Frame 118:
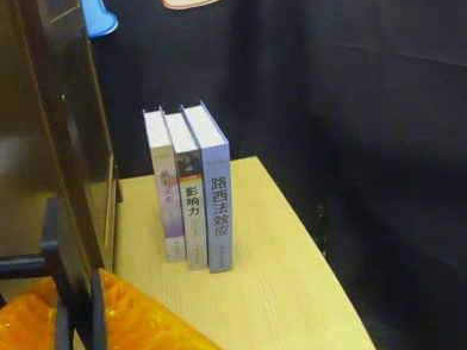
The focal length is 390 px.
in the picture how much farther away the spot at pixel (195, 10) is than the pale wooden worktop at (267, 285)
The range offset of the spot at pixel (195, 10) beyond the pale wooden worktop at (267, 285) is 34 cm.

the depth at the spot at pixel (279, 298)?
The camera sees the spot at pixel (279, 298) at a depth of 50 cm.

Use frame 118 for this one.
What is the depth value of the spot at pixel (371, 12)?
Along the camera's viewing axis, the spot at pixel (371, 12) is 65 cm out.

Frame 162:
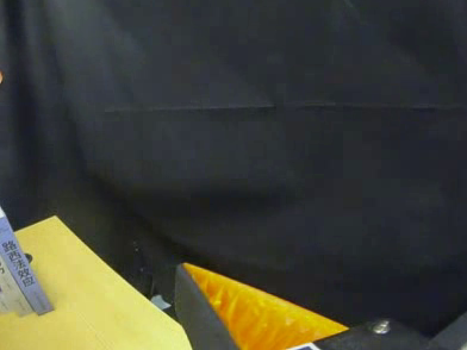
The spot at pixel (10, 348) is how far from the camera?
The spot at pixel (10, 348) lies at roughly 47 cm from the camera.

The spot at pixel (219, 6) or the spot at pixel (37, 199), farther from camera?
Of the spot at pixel (219, 6) and the spot at pixel (37, 199), the one sitting further away is the spot at pixel (37, 199).

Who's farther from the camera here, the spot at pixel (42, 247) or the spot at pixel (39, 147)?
Depth comparison of the spot at pixel (42, 247) and the spot at pixel (39, 147): the farther is the spot at pixel (39, 147).

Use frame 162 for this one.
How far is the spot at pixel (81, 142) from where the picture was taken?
The estimated depth of the spot at pixel (81, 142) from the camera is 93 cm.

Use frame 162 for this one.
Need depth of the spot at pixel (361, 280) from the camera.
The distance from the camera to the spot at pixel (361, 280) is 67 cm.

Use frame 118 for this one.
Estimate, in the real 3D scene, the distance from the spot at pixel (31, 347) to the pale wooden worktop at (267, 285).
A string stretched from the spot at pixel (31, 347) to the pale wooden worktop at (267, 285) would measure 47 cm.

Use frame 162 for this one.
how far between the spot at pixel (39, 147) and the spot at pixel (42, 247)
The distance of the spot at pixel (39, 147) from the spot at pixel (42, 247) is about 40 cm.

